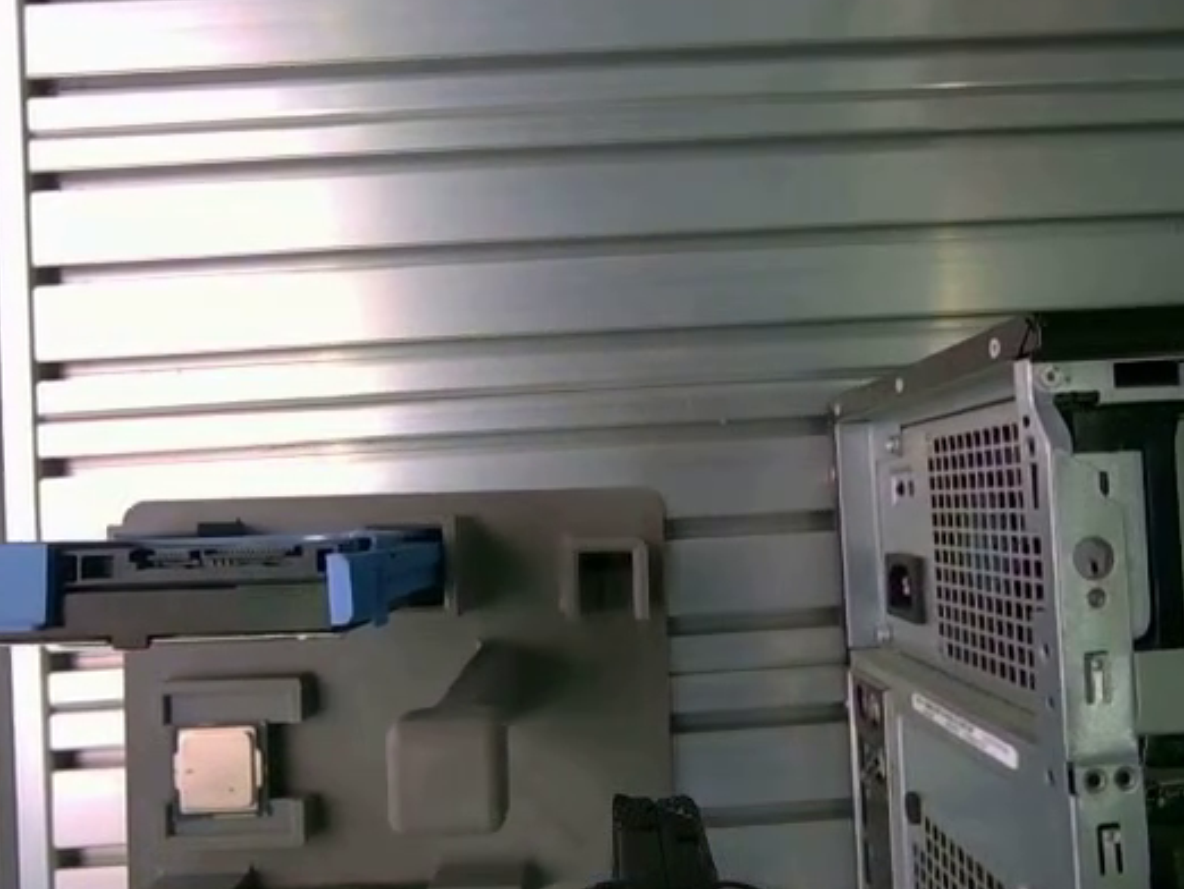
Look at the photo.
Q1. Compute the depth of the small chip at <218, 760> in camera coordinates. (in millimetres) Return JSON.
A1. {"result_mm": 342}

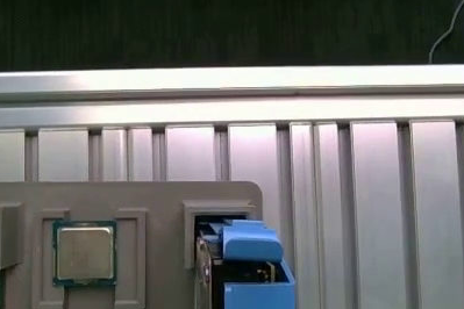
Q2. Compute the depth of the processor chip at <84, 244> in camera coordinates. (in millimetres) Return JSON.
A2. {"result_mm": 264}

